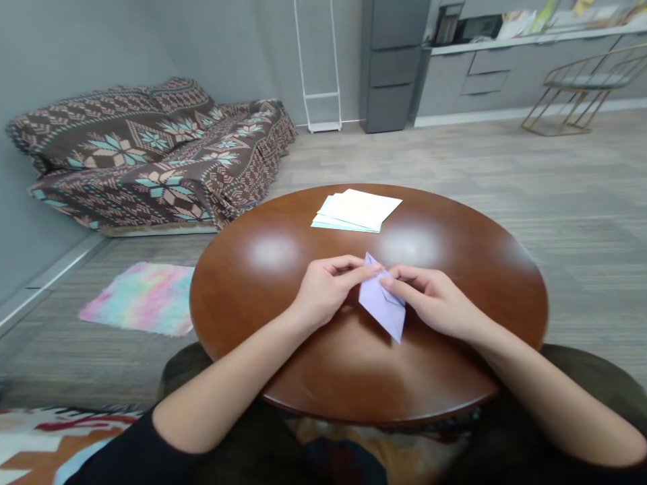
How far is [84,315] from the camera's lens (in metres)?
1.125

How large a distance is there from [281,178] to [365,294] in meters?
2.070

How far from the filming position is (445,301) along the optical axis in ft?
0.689

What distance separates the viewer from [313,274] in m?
0.256

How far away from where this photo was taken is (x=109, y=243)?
5.271 feet

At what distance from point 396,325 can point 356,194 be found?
0.414m

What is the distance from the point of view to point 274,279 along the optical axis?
1.201ft

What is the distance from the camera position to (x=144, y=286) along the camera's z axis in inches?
46.76

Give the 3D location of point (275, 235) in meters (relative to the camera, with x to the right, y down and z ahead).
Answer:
(-0.104, -0.020, 0.460)

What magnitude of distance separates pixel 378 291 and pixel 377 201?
342 millimetres

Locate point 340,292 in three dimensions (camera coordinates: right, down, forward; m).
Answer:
(0.018, 0.072, 0.230)

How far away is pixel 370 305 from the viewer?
244 mm

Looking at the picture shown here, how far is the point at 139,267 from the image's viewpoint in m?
1.326

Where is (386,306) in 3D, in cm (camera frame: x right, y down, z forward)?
(7.3, 9.9, 24.4)

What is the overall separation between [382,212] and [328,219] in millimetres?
125

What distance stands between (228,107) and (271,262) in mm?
3676

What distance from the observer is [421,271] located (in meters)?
0.242
